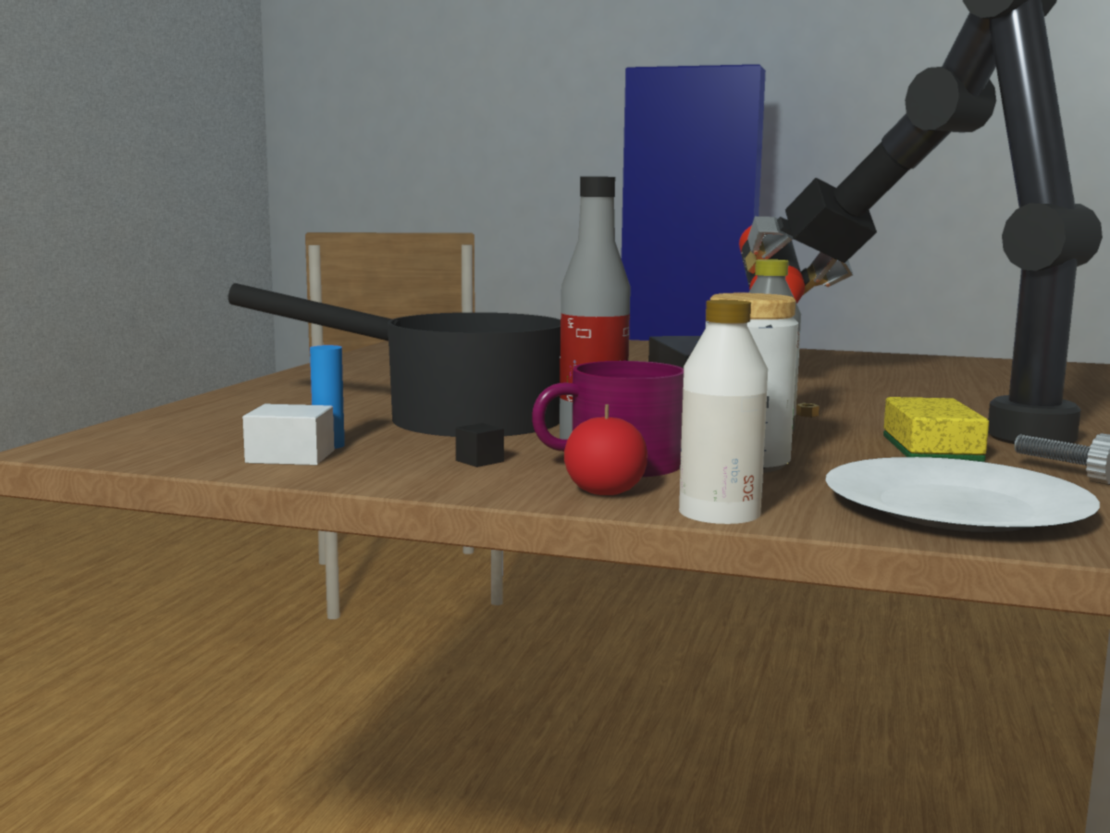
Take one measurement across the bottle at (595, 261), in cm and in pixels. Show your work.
Actual size ≈ 15.4 cm
Edges: (594, 360), (597, 176)
Apparent size = √((597 - 594)² + (360 - 176)²) = 184 px
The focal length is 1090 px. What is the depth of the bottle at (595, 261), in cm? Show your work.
Distance = focal length · actual size / apparent size = 1090 · 15.4 / 184 = 91.2 cm
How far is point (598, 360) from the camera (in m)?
0.928
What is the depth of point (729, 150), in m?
2.875
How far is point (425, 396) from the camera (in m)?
0.987
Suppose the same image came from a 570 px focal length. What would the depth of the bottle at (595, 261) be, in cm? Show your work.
Distance = focal length · actual size / apparent size = 570 · 15.4 / 184 = 47.7 cm
